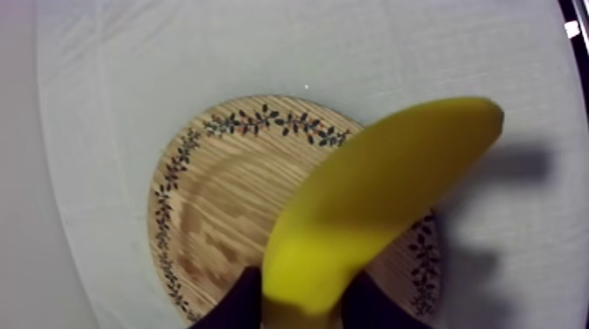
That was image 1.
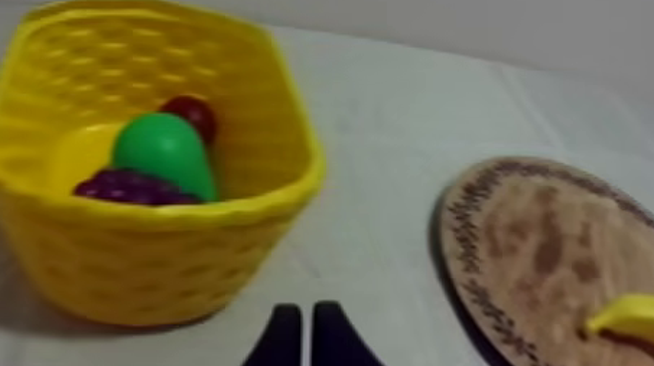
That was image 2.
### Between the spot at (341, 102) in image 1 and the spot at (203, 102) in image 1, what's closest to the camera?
The spot at (341, 102) in image 1

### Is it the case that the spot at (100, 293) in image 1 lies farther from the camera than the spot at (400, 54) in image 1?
Yes

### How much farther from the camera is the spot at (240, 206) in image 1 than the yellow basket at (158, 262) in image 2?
86 millimetres

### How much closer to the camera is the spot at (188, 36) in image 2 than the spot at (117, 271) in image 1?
75 millimetres

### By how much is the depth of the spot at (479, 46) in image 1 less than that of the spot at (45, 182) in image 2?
119 millimetres

